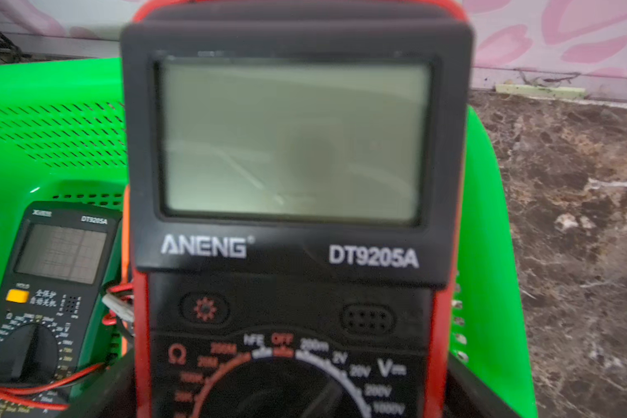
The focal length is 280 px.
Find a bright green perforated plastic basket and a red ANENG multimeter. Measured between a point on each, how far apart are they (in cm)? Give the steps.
Bright green perforated plastic basket: at (6, 137), depth ≈ 19.7 cm
Red ANENG multimeter: at (296, 90), depth ≈ 5.6 cm
Gap across the image ≈ 20.2 cm
Depth gap = 19.7 - 5.6 = 14.1 cm
Straight-line distance = √(gap across the image² + depth gap²) = √(20.2² + 14.1²) = 24.6 cm
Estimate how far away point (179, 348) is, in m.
0.061
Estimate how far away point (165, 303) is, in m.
0.061
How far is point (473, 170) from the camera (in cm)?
13.4
